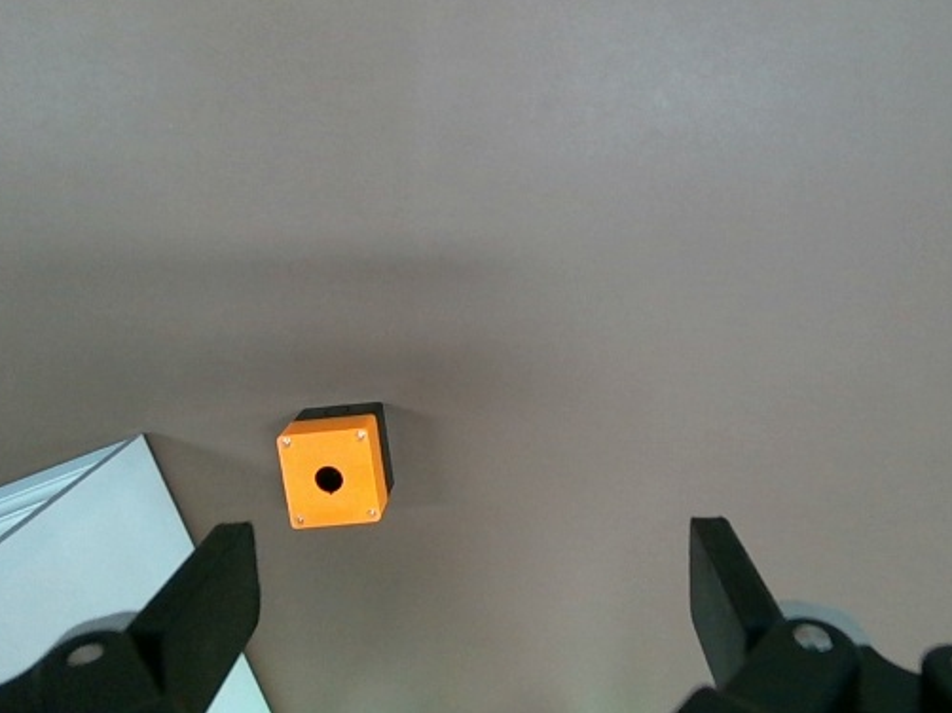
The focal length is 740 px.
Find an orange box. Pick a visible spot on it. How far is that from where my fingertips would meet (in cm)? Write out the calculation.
Where the fingertips would meet: at (473, 530), depth ≈ 16.4 cm
Orange box: at (334, 454), depth ≈ 56.7 cm
Forward = object depth - fingertip depth = 56.7 - 16.4 = 40.3 cm
Right of the fingertips ≈ -13.4 cm
Down from the fingertips ≈ 8.8 cm
Distance = √(forward² + right² + down²) = √(40.3² + (-13.4)² + 8.8²) = 43.4 cm
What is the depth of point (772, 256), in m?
0.601
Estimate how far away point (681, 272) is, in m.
0.605
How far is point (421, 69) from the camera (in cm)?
58.2
